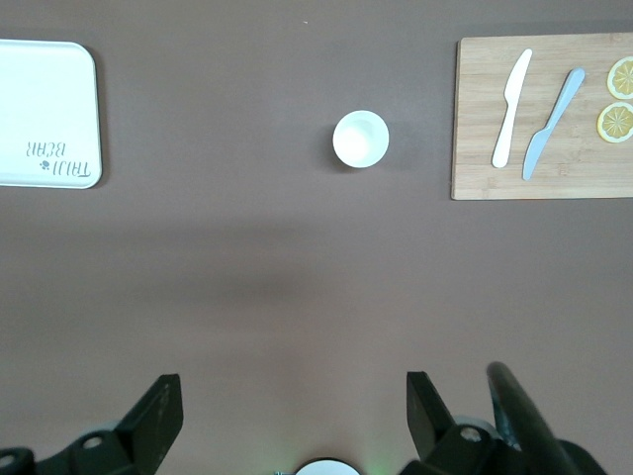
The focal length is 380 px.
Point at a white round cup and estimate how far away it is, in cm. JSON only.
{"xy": [361, 134], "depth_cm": 55.9}
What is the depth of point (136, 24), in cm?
57.6
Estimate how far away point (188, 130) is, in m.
0.602
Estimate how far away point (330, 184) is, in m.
0.611
